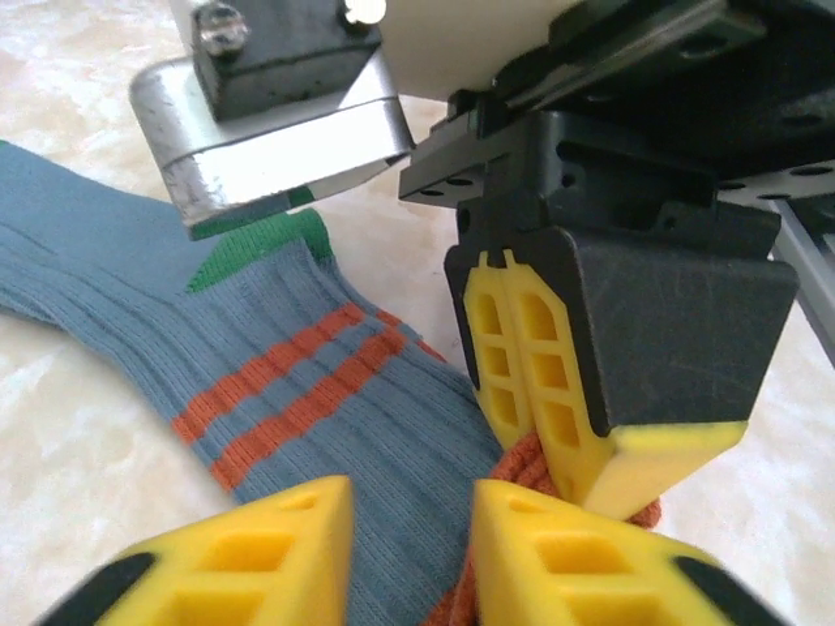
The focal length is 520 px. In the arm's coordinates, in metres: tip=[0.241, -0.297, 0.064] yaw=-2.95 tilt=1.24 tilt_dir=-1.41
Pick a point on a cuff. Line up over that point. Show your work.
Cuff: at (519, 472)
Going straight down, the gripper lands at: (396, 591)
Gap right in the image ≈ 0.025 m
Gap up in the image ≈ 0.015 m
Image right, in the arm's axes = (cos(yaw), sin(yaw)) = (cos(-2.95), sin(-2.95)) = (-0.982, -0.190)
Image up, in the arm's axes = (-sin(yaw), cos(yaw)) = (0.190, -0.982)
Move = gap right * image right + gap up * image up = 0.025 * (-0.982, -0.190) + 0.015 * (0.190, -0.982) = (-0.022, -0.019) m
New position = tip + move = (0.241, -0.297) + (-0.022, -0.019) = (0.219, -0.316) m
Length of the move = sqrt((-0.022)^2 + (-0.019)^2) = 0.029 m
Lined up to begin with (within 0.02 m)? 0.029 >= 0.02, so no
